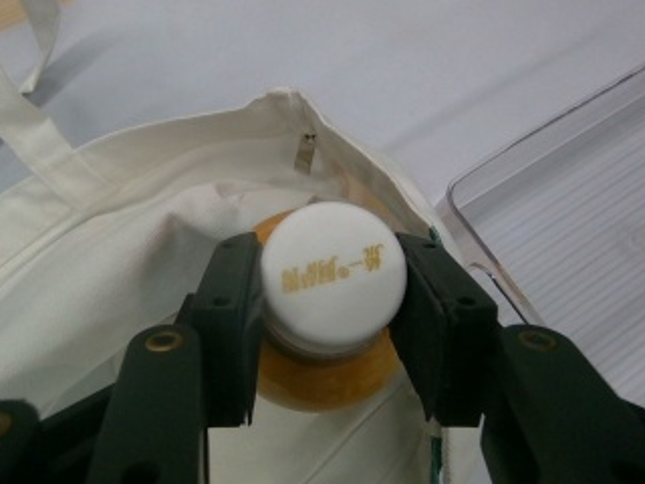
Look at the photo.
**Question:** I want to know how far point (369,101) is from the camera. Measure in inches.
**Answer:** Point (369,101) sits about 11.7 in away.

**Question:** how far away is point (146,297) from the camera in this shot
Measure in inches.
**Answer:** 6.8 in or so.

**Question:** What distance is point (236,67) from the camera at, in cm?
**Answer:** That's 29.3 cm.

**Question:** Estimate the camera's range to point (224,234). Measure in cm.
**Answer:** Looks like 18.0 cm.

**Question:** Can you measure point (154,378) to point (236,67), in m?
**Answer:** 0.274 m

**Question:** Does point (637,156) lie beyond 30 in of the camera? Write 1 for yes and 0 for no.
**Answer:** 0

